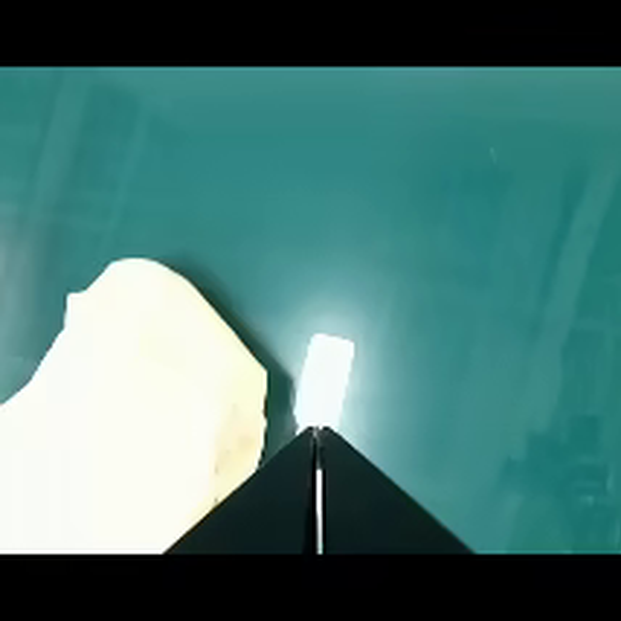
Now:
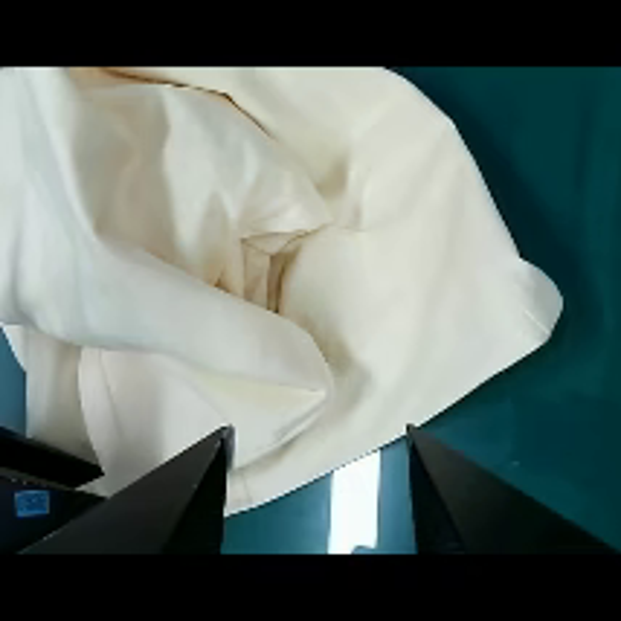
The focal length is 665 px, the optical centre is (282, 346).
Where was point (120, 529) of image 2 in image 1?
on the gripper
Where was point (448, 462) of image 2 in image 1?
on the gripper
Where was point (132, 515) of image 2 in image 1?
on the gripper
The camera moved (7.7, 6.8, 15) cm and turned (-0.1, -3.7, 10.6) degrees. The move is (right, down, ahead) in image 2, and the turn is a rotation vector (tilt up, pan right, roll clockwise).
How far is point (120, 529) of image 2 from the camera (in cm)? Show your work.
Match in image 1: it moves with the camera, so can't triangulate
Depth by eye ≈ 11.2 cm
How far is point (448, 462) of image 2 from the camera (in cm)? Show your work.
Match in image 1: it moves with the camera, so can't triangulate
Depth by eye ≈ 13.9 cm
